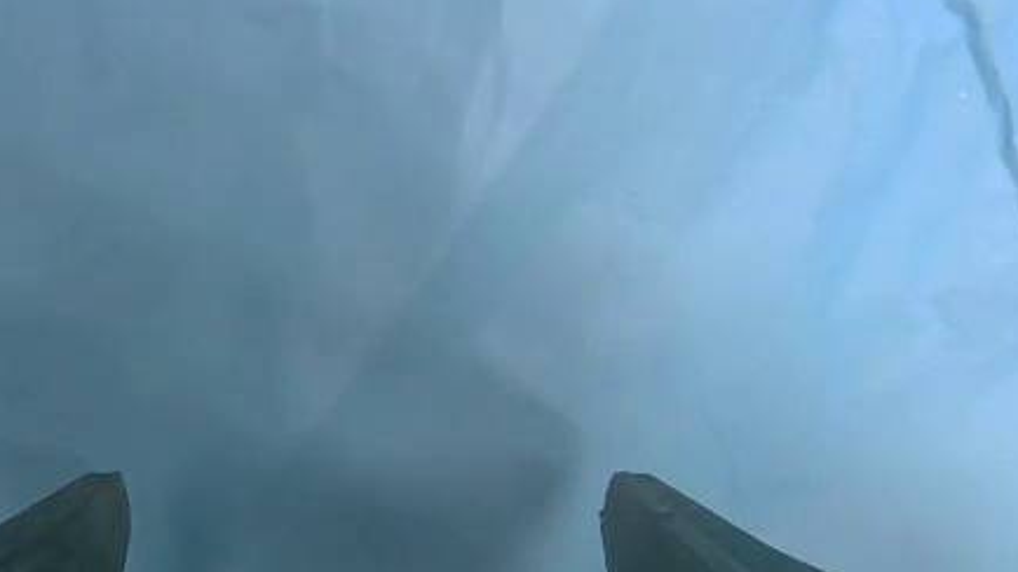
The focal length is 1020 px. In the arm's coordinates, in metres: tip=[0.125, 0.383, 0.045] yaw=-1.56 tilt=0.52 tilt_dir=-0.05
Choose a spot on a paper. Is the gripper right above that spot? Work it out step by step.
Paper: pixel (364, 162)
Spot straight below the gripper: (324, 427)
Offset right in the picture ≈ 0.006 m
Offset up in the picture ≈ 0.044 m
Picture right, in the arm's axes = (cos(yaw), sin(yaw)) = (cos(-1.56), sin(-1.56)) = (0.011, -1.000)
Picture up, in the arm's axes = (-sin(yaw), cos(yaw)) = (1.000, 0.011)
Move = offset right × picture right + offset up × picture up = 0.006 × (0.011, -1.000) + 0.044 × (1.000, 0.011) = (0.044, -0.006) m
New position = tip + move = (0.125, 0.383) + (0.044, -0.006) = (0.169, 0.377) m
Length of the move = √(0.044² + (-0.006)²) = 0.044 m
Lined up (within 0.02 m)? 0.044 ≥ 0.02, so no
